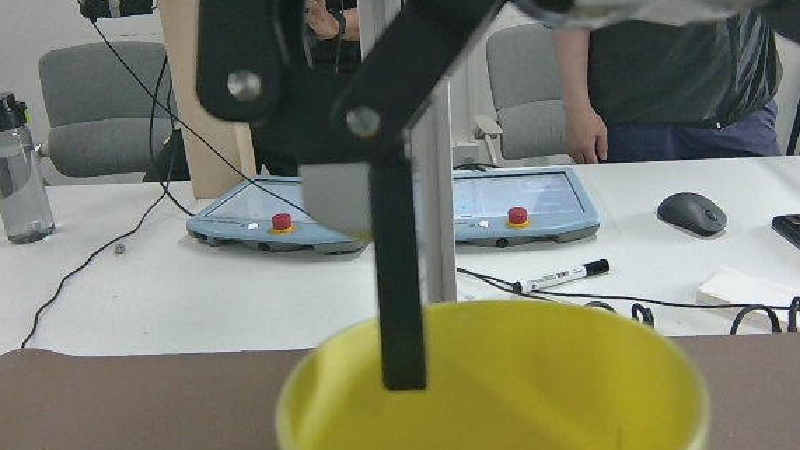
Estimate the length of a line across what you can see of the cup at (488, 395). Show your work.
Physical span ≈ 7.0 cm
Edge pixels: (280, 395), (706, 395)
Span in pixels = 706 - 280 = 426 px
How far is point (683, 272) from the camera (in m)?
0.875
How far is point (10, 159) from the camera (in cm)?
100.3
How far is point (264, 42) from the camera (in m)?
0.121
